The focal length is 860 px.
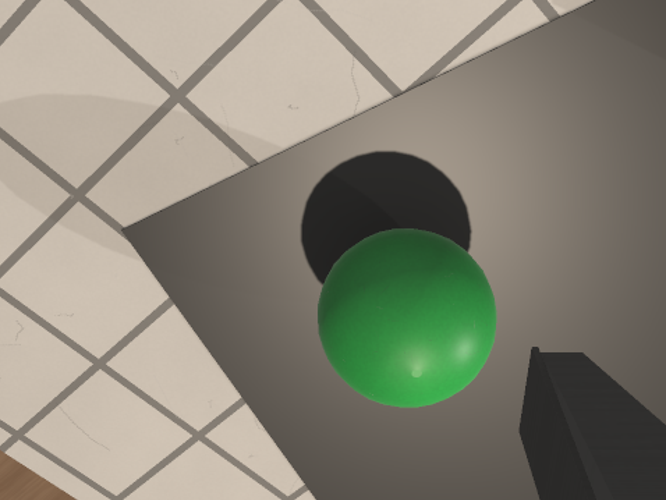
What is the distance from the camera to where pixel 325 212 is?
0.710 ft

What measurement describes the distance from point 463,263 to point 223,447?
103mm

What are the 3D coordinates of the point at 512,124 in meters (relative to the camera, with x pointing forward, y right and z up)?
(0.206, 0.043, 0.030)

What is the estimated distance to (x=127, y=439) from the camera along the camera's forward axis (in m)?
0.25

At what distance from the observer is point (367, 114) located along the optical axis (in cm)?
20.3

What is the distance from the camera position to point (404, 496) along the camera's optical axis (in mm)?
268

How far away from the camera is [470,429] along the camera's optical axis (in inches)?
10.04

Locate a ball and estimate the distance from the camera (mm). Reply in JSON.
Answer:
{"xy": [407, 318], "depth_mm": 186}

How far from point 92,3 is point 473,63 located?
0.287 feet

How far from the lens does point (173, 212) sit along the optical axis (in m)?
0.21

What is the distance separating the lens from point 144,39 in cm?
19.2

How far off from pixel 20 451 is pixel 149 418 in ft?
0.14

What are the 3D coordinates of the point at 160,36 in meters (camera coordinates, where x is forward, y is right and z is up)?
(0.192, -0.039, 0.048)

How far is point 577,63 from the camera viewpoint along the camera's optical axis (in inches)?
7.82
